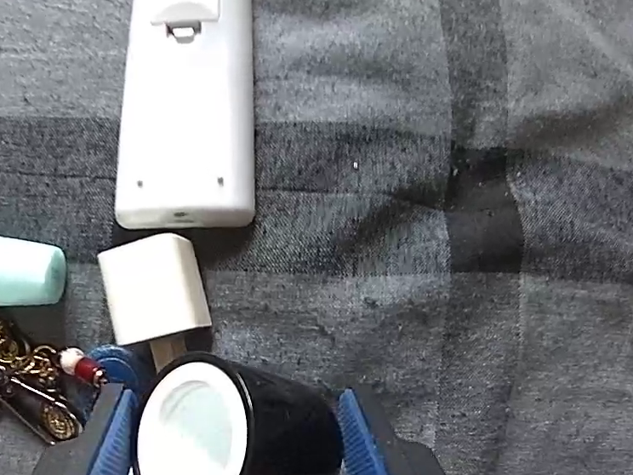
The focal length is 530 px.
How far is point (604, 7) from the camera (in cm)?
17.8
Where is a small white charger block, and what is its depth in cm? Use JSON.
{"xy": [152, 298], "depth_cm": 15.1}
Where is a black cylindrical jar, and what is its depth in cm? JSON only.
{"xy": [250, 451], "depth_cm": 9.3}
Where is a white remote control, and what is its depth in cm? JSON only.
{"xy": [191, 72], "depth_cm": 16.9}
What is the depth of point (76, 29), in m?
0.187
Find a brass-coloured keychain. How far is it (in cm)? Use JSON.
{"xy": [29, 392], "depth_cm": 16.4}
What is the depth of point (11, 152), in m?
0.179
